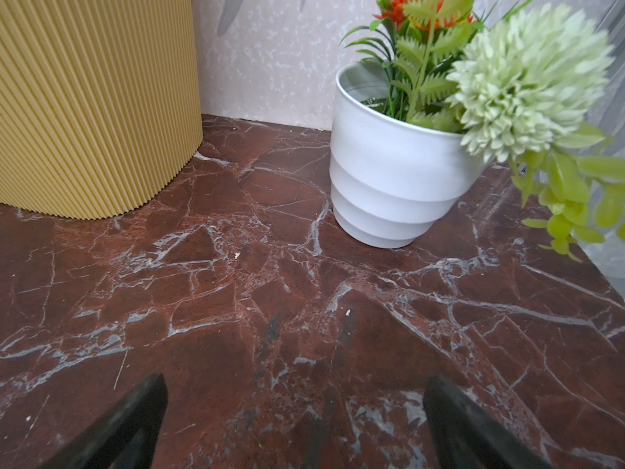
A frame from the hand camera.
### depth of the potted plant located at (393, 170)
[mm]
180 millimeters

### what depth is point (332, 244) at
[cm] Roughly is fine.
25 centimeters

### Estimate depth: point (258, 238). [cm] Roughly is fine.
24 centimeters

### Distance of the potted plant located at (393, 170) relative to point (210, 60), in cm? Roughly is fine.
34 centimeters

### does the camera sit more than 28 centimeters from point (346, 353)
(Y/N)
N

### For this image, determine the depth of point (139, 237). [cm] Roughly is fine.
22 centimeters

